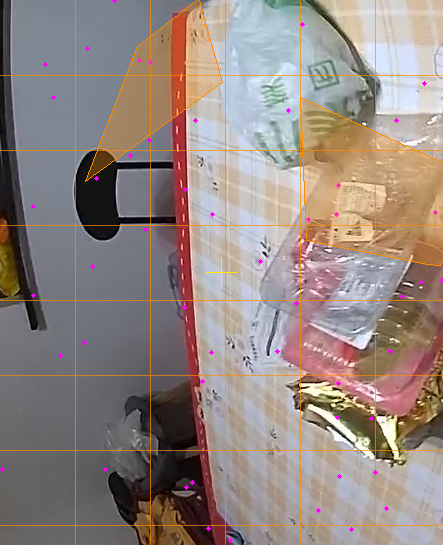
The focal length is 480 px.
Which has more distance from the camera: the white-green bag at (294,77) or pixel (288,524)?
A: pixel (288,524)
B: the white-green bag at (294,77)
A: pixel (288,524)
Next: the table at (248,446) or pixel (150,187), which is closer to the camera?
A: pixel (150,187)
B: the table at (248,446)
B: the table at (248,446)
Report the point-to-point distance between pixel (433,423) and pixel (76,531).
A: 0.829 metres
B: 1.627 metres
B: 1.627 metres
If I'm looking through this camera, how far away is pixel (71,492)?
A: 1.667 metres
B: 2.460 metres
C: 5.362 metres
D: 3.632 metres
A: 1.667 metres
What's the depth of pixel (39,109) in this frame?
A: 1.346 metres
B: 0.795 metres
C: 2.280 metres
A: 1.346 metres
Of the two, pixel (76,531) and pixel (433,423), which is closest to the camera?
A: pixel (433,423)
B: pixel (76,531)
A: pixel (433,423)
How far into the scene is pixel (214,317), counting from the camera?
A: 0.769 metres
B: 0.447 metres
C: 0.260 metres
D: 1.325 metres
A: 0.769 metres
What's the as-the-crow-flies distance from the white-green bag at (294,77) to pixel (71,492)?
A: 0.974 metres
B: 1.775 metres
B: 1.775 metres
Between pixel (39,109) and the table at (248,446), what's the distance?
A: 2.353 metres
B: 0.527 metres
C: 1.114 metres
C: 1.114 metres
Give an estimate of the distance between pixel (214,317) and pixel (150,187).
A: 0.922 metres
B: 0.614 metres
A: 0.922 metres
